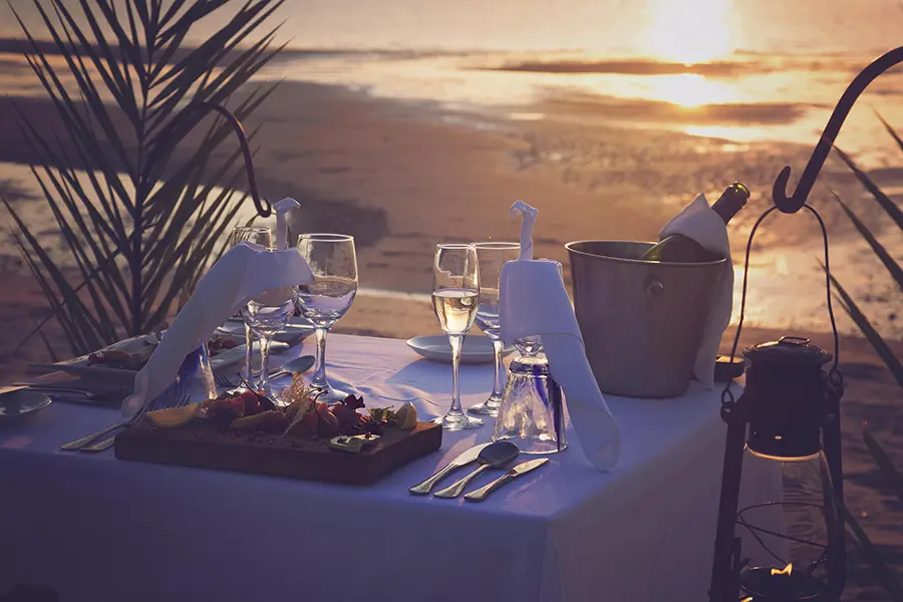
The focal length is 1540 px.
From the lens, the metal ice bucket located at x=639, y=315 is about 189 centimeters away.
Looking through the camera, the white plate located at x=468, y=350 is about 214 centimeters away.
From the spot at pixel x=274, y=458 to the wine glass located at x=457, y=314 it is 28 centimeters.
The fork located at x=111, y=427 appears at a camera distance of 171 centimeters.
